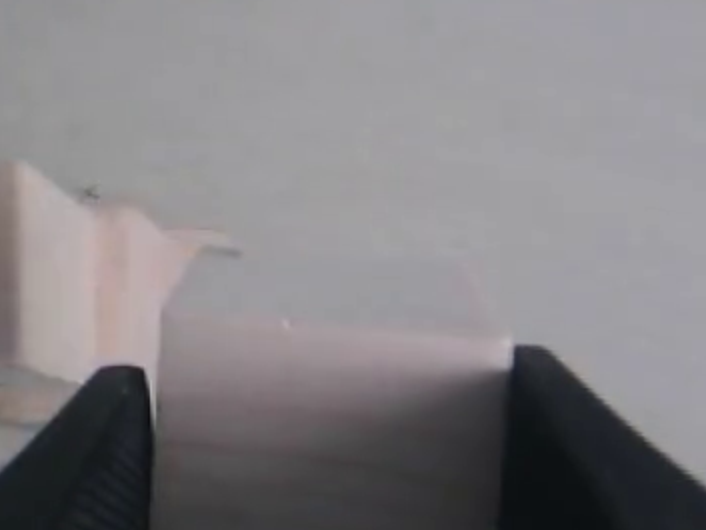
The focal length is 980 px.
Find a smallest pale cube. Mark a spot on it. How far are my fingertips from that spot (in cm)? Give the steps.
Where the fingertips would meet: pixel (317, 433), depth ≈ 12.0 cm
Smallest pale cube: pixel (333, 391), depth ≈ 11.5 cm
Ahead = object depth − fingertip depth = 11.5 − 12.0 = -0.5 cm
Right of the fingertips ≈ 0.2 cm
Down from the fingertips ≈ -0.6 cm
Straight-line distance = √(ahead² + right² + down²) = √((-0.5)² + 0.2² + (-0.6)²) = 0.8 cm
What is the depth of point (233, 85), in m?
0.437
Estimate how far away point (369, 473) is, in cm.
11.5
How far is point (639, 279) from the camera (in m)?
0.382
